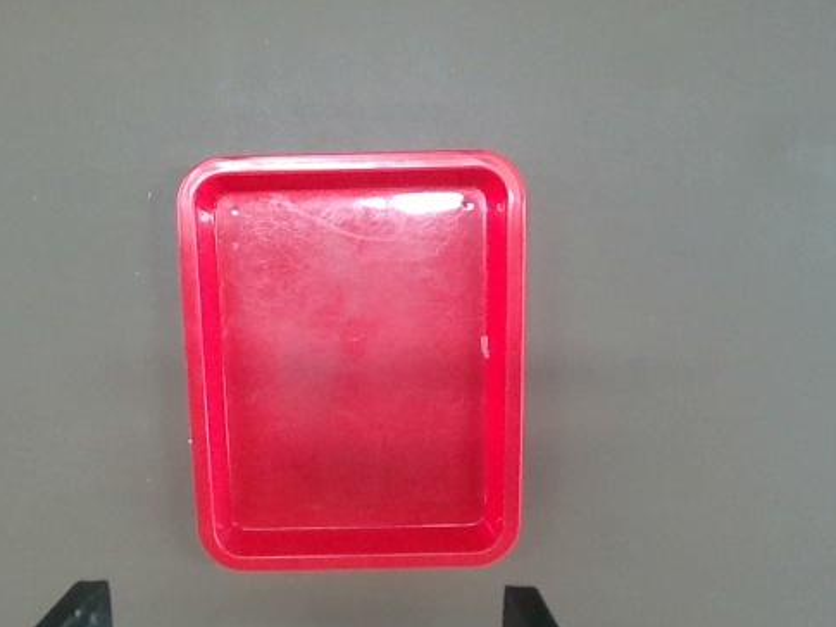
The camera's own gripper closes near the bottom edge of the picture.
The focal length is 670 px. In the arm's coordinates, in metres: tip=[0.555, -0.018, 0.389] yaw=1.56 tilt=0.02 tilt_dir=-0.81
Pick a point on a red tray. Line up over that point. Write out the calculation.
Red tray: pixel (355, 285)
Going straight down, the gripper lands at: (348, 366)
Offset right in the picture ≈ 0.007 m
Offset up in the picture ≈ 0.067 m
Picture right, in the arm's axes = (cos(yaw), sin(yaw)) = (cos(1.56), sin(1.56)) = (0.011, 1.000)
Picture up, in the arm's axes = (-sin(yaw), cos(yaw)) = (-1.000, 0.011)
Move = offset right × picture right + offset up × picture up = 0.007 × (0.011, 1.000) + 0.067 × (-1.000, 0.011) = (-0.067, 0.008) m
New position = tip + move = (0.555, -0.018) + (-0.067, 0.008) = (0.488, -0.010) m
Length of the move = √((-0.067)² + 0.008²) = 0.067 m
Lined up before the move (within 0.02 m)? 0.067 ≥ 0.02, so no
